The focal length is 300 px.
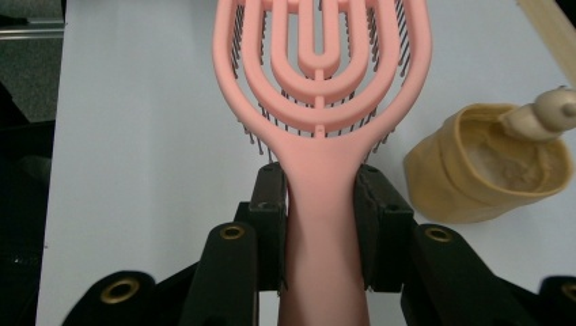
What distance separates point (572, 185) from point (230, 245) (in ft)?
1.12

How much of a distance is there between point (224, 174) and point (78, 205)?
4.20 inches

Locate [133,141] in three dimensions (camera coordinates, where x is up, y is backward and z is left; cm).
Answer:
(1.7, -23.6, 12.3)

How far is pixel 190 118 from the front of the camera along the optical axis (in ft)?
0.82

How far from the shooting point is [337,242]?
7.2cm

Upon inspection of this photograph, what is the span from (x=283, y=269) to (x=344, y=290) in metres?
0.01

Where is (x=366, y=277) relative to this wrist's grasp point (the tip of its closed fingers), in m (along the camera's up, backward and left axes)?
(-0.021, 0.041, -0.010)

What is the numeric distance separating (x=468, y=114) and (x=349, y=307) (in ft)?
0.59

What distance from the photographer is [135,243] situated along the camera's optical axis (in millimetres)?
207

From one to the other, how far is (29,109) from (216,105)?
1038mm

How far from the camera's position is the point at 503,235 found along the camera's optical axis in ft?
0.79

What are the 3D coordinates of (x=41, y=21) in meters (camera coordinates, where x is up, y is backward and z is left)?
(0.516, -1.068, 0.895)

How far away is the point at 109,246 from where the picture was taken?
20.4cm

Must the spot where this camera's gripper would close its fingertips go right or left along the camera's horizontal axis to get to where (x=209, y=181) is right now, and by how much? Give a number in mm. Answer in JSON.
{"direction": "left", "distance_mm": 69}

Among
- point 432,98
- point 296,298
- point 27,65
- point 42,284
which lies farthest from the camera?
point 27,65

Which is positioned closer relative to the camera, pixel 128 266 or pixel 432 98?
pixel 128 266

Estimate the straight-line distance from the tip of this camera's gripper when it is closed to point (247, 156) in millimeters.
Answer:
136

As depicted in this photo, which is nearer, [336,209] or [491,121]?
[336,209]

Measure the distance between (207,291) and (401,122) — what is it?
25.7 cm

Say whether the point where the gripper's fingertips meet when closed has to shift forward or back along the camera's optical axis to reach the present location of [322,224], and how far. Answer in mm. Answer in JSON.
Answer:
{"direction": "back", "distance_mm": 39}

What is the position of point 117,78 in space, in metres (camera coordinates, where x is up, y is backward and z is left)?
(0.074, -0.257, 0.149)

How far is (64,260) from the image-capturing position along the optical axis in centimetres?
19.8

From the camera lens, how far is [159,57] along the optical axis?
0.27m

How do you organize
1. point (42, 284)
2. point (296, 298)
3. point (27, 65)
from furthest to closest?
point (27, 65) → point (42, 284) → point (296, 298)

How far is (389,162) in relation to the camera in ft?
0.83

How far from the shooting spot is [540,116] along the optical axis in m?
0.18
